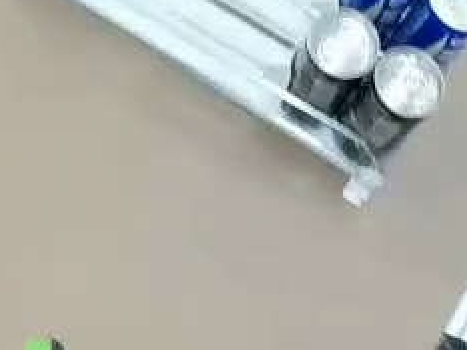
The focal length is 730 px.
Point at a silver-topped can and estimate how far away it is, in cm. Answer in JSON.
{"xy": [403, 93], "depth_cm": 48.4}
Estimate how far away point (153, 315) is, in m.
0.547
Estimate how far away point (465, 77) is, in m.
0.636
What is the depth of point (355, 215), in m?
0.586
